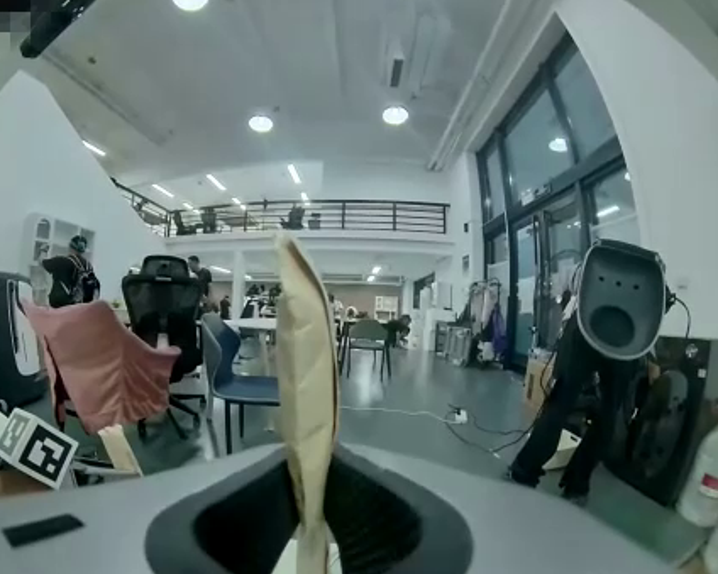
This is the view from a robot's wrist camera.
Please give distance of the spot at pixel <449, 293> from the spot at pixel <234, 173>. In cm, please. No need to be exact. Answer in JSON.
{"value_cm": 674}
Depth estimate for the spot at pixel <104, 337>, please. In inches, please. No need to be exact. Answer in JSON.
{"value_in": 28}
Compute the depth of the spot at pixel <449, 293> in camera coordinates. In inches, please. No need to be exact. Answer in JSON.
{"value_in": 233}
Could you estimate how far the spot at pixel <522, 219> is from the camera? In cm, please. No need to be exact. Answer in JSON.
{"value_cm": 386}
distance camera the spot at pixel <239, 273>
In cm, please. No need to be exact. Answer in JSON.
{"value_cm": 574}
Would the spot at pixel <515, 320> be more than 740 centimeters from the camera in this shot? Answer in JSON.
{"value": false}
